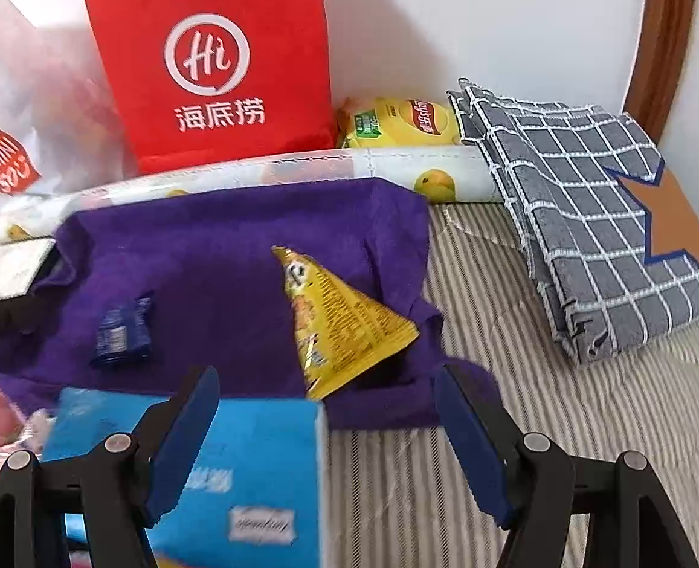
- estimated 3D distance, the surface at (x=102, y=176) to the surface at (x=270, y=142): 21.3 cm.
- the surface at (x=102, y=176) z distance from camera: 35.5 cm.
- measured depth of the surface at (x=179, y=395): 9.1 cm.
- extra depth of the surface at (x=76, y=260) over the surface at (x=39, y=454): 13.1 cm.
